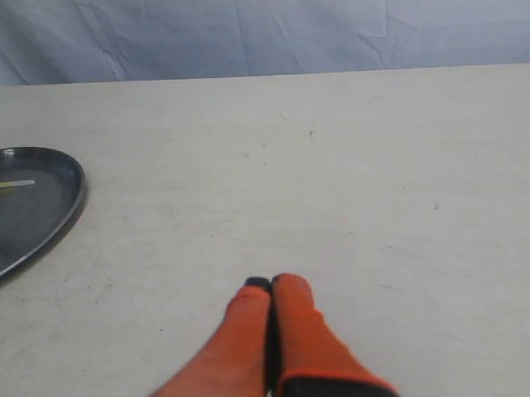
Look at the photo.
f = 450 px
Operator: What's the left-right separation from the fingertips to the plate located at (70,197)?
1: 204 mm right 2: 204 mm left
Robot: 2
Operator: Estimate how far from the lens the plate located at (70,197) is.
1: 171 mm 2: 280 mm 3: 460 mm
Robot: 3
